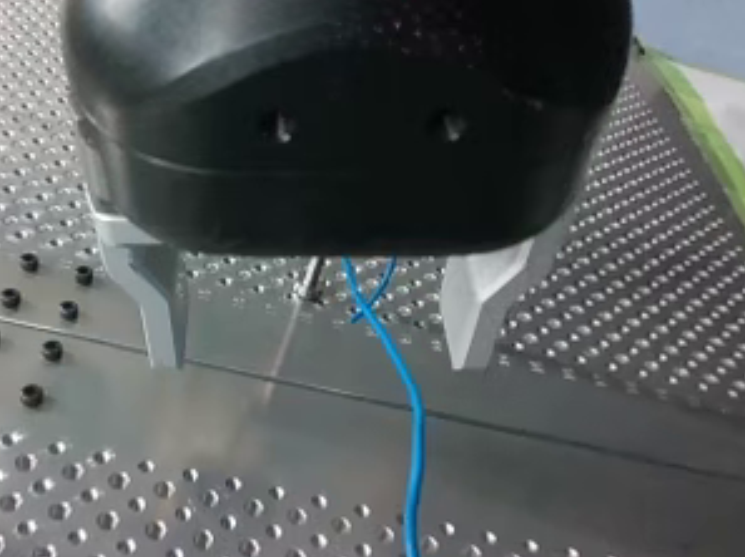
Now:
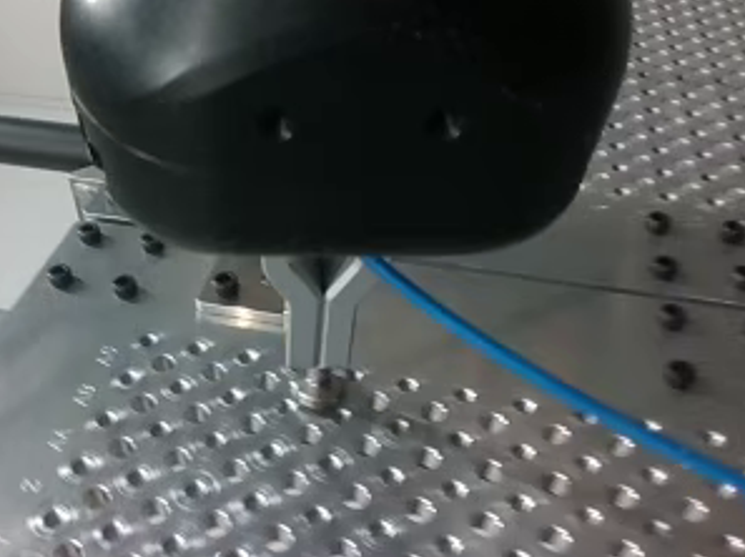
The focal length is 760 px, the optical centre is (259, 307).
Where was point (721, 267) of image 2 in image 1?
[59, 301]
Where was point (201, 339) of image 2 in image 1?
out of view
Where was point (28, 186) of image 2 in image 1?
out of view
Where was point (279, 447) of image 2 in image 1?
out of view
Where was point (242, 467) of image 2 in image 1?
out of view
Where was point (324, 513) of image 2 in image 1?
out of view
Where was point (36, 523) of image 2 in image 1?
out of view
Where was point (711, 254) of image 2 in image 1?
[59, 291]
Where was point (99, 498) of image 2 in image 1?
out of view
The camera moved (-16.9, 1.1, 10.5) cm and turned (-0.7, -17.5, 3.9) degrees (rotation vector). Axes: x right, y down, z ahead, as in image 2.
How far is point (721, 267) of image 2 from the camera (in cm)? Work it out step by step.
Same point in image 1: (59, 301)
Lens distortion: small
Corrected for the turn = (59, 301) rotated by (0.7, 17.5, -3.9) degrees = (295, 297)
Shift in x = 295 - 721 = -426 px
Pixels from centre = 295 - 259 = 36 px
Depth = (focal length · move right - pixels from centre · move ahead) / shift = (760 · (-16.9) - 36 · 10.5) / (-426) = (-12844 - 378) / (-426) = -13222 / (-426) = 31.0 cm
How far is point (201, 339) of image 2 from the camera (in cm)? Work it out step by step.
Same point in image 1: out of view, so can't triangulate
Estimated depth ≈ 29.5 cm
